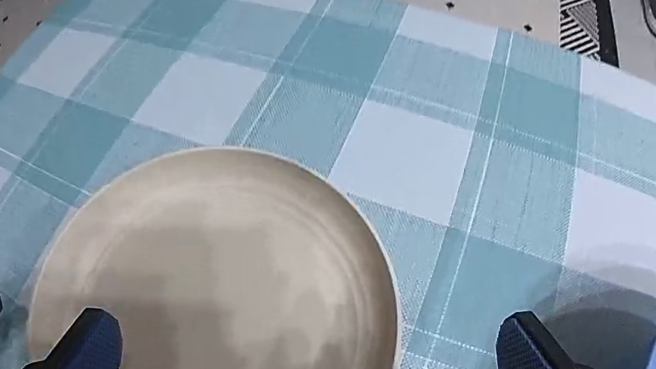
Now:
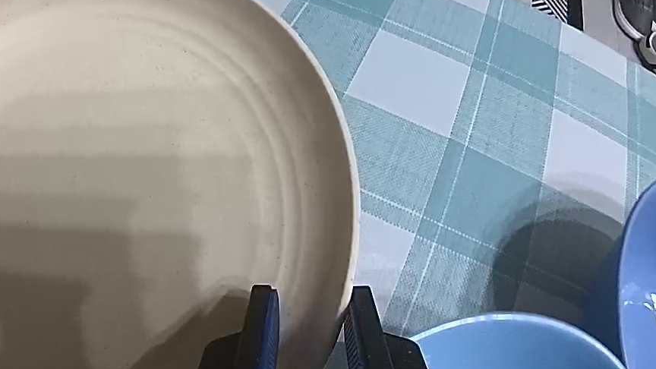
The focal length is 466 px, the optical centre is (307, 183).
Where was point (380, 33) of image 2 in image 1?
[366, 104]
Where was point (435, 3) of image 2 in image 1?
[431, 57]
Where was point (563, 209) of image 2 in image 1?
[588, 296]
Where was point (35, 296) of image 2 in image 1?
out of view
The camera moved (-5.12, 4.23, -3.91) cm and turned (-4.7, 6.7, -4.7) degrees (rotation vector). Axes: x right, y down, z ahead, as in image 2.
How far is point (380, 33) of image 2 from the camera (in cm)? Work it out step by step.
Match in image 1: (366, 104)
Lens distortion: too large to triangulate
Depth ≈ 37.1 cm
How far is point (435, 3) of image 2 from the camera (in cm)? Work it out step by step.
Match in image 1: (431, 57)
Lens distortion: too large to triangulate
Depth ≈ 39.6 cm
